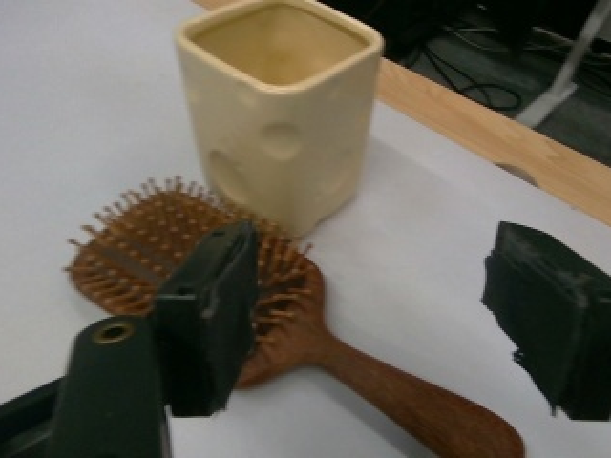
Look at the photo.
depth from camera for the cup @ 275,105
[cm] roughly 17.5 centimeters
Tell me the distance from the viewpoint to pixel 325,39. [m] roughly 0.229 meters
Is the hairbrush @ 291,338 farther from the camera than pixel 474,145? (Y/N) N
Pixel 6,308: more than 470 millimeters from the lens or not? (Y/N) N
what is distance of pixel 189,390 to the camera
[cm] roughly 7.2 centimeters
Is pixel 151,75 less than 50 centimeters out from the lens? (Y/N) Y
